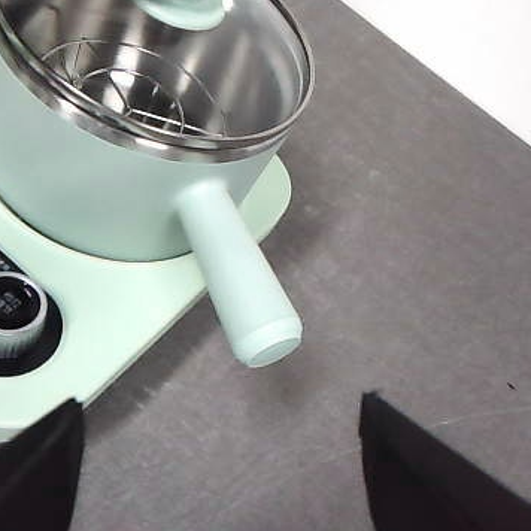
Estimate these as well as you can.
Q1. Is my end effector aligned on the steamer near <106, 170> inside 4cm?
A1. no

Q2. Compute the x-y correction (end-effector frame, no approach) needed to point the gripper at the lid near <181, 58>.
A2. left by 2.2cm / up by 4.0cm

Q3. What's the approach distance from the fingertips to the lid near <181, 58>?
A3. about 28.0cm

